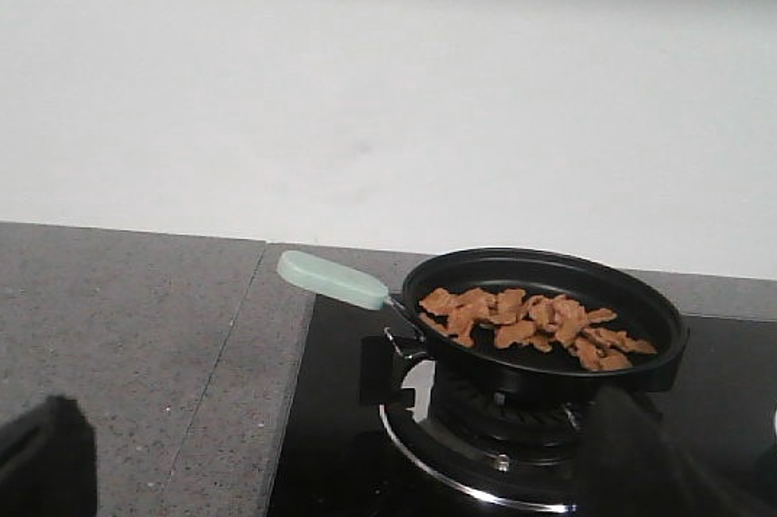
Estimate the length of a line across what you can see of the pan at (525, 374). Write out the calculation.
True size ≈ 19.6 cm
Opposite edges: (333, 297), (683, 347)
Size in pixels = √((683 − 333)² + (347 − 297)²) = 354 px
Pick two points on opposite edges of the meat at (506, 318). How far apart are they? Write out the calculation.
True size ≈ 14.5 cm
Opposite edges: (421, 302), (653, 346)
Size in pixels = √((653 − 421)² + (346 − 302)²) = 236 px
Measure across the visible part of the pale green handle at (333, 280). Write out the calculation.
True size ≈ 6.4 cm
Opposite edges: (279, 262), (388, 298)
Size in pixels = √((388 − 279)² + (298 − 262)²) = 115 px
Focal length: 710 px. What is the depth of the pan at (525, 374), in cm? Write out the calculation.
Distance = focal length × true size ÷ size in pixels = 710 × 19.6 ÷ 354 = 39.3 cm
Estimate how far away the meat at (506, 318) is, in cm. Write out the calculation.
Distance = focal length × true size ÷ size in pixels = 710 × 14.5 ÷ 236 = 43.6 cm
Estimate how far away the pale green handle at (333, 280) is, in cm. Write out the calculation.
Distance = focal length × true size ÷ size in pixels = 710 × 6.4 ÷ 115 = 39.5 cm
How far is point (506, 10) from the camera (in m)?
0.603
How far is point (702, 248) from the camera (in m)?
0.703
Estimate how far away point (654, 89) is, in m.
0.628
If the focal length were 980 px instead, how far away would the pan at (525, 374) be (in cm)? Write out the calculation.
Distance = focal length × true size ÷ size in pixels = 980 × 19.6 ÷ 354 = 54.3 cm
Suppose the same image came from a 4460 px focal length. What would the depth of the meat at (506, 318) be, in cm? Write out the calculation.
Distance = focal length × true size ÷ size in pixels = 4460 × 14.5 ÷ 236 = 274.0 cm
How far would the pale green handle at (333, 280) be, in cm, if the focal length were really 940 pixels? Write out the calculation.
Distance = focal length × true size ÷ size in pixels = 940 × 6.4 ÷ 115 = 52.3 cm
